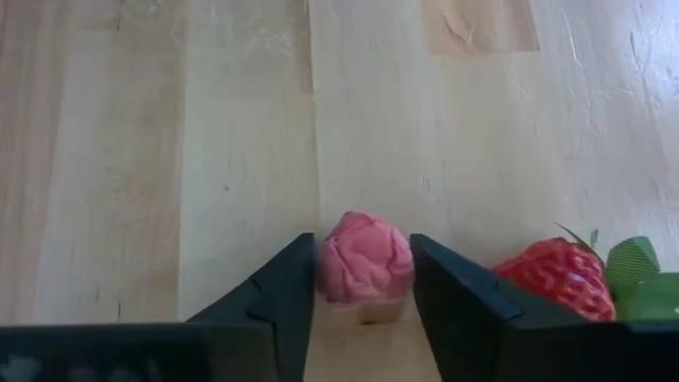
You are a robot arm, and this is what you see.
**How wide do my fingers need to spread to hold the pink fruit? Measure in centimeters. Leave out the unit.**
2.6

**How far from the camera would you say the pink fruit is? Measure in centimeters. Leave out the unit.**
9.0

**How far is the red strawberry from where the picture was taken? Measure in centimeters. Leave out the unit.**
8.8

